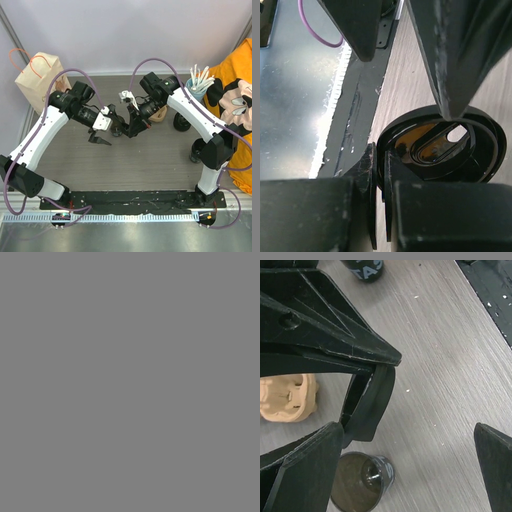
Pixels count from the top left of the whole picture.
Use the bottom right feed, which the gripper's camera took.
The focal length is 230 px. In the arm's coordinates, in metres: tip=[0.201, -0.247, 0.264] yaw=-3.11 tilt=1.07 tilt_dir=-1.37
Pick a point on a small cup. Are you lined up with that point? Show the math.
Small cup: pixel (360, 483)
Going straight down, the gripper lands at: (453, 435)
Gap right in the picture ≈ -0.156 m
Gap up in the picture ≈ -0.080 m
Picture right, in the arm's axes = (cos(yaw), sin(yaw)) = (cos(-3.11), sin(-3.11)) = (-1.000, -0.032)
Picture up, in the arm's axes = (-sin(yaw), cos(yaw)) = (0.032, -1.000)
Move = gap right × picture right + gap up × picture up = -0.156 × (-1.000, -0.032) + (-0.080) × (0.032, -1.000) = (0.153, 0.085) m
Goal = tip + move = (0.201, -0.247) + (0.153, 0.085) = (0.354, -0.162) m
Length of the move = √(0.153² + 0.085²) = 0.175 m
Lined up (within 0.02 m)? 0.175 ≥ 0.02, so no
